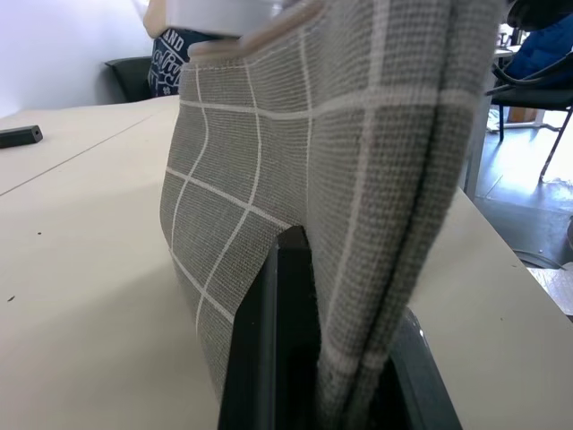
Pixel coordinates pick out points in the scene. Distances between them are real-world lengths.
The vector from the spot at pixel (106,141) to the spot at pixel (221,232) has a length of 447 mm.
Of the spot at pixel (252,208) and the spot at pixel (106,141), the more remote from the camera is the spot at pixel (106,141).
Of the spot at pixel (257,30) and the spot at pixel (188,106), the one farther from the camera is the spot at pixel (188,106).
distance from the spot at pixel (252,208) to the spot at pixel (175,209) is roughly 53 mm
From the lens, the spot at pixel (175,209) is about 148 mm away.
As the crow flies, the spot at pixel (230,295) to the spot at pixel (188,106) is 83 mm.
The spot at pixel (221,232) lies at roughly 117 mm from the camera.
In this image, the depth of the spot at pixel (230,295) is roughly 107 mm.
